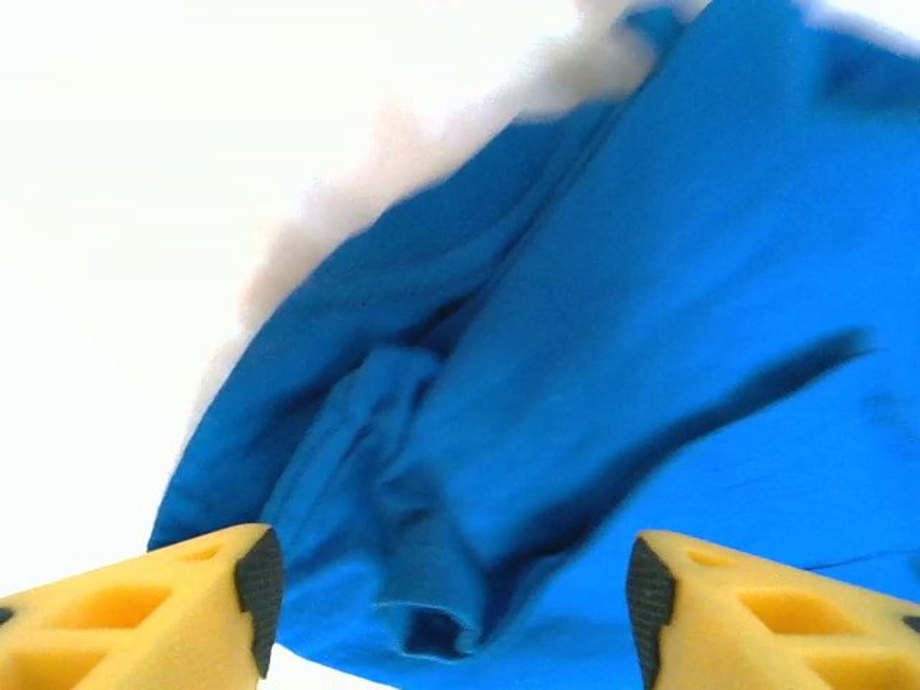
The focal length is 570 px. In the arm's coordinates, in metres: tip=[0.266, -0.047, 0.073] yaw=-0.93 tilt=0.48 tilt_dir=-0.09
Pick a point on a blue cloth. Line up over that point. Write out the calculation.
Blue cloth: pixel (643, 319)
Going straight down, the gripper lands at: (395, 476)
Error right in the picture ≈ 0.059 m
Error up in the picture ≈ 0.037 m
Picture right, in the arm's axes = (cos(yaw), sin(yaw)) = (cos(-0.93), sin(-0.93)) = (0.598, -0.802)
Picture up, in the arm's axes = (-sin(yaw), cos(yaw)) = (0.802, 0.598)
Move = error right × picture right + error up × picture up = 0.059 × (0.598, -0.802) + 0.037 × (0.802, 0.598) = (0.065, -0.025) m
Target = tip + move = (0.266, -0.047) + (0.065, -0.025) = (0.331, -0.072) m
Length of the move = √(0.065² + (-0.025)²) = 0.070 m
Lined up before the move (within 0.02 m)? 0.070 ≥ 0.02, so no
